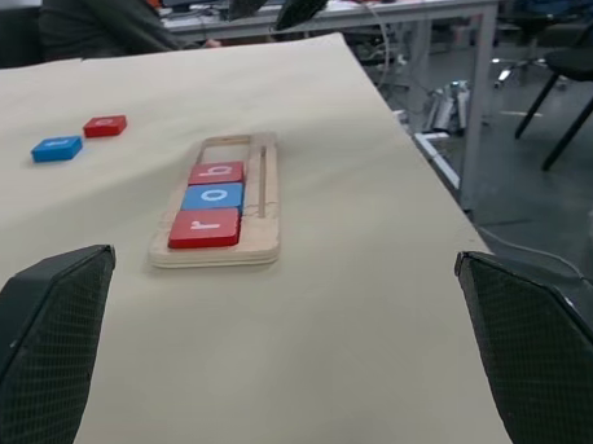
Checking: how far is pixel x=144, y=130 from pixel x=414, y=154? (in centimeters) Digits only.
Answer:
22.3
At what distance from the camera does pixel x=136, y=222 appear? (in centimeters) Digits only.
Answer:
26.7
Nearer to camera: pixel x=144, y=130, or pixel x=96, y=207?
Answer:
pixel x=96, y=207
